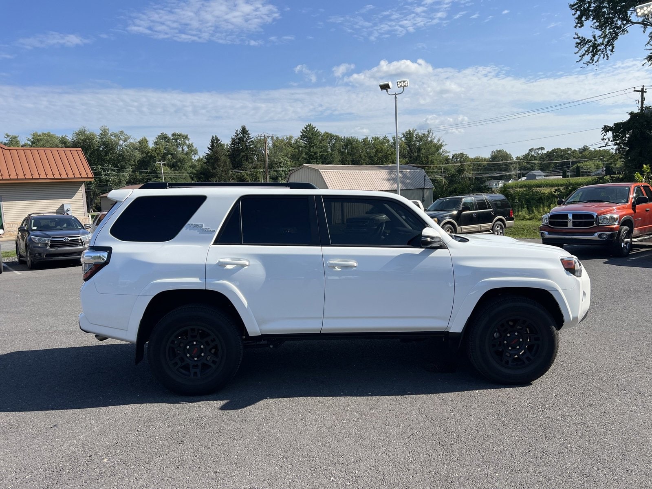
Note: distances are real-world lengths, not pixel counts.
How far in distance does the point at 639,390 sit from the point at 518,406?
124 cm

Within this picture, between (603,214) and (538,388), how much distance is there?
32.8 ft

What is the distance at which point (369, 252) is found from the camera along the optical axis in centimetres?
448

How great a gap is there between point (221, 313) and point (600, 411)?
10.9 feet

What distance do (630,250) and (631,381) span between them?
1111 cm

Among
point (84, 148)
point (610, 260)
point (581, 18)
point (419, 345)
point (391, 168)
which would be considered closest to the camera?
point (419, 345)

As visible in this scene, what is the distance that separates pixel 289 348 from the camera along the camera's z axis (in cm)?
590

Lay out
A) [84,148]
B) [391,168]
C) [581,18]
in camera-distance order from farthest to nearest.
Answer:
[84,148] > [391,168] > [581,18]

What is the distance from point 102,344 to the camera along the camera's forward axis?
614 centimetres

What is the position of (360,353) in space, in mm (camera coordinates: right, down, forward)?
(393, 1264, 5617)

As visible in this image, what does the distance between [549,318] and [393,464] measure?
7.34 feet

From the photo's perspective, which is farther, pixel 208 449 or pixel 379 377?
pixel 379 377

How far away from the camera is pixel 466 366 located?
5.15 meters

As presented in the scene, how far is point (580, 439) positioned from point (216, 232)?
340cm

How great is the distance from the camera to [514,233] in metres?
22.0

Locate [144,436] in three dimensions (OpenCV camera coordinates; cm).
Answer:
(-139, 146, 371)

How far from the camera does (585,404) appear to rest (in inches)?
164

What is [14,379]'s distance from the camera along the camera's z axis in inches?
194

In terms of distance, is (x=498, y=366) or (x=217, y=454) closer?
(x=217, y=454)

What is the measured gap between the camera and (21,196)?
26688 millimetres

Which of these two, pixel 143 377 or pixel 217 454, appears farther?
pixel 143 377

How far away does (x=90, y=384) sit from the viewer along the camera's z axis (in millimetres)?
4797

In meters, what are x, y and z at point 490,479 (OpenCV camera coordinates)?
(1.04, 1.48, 3.08)
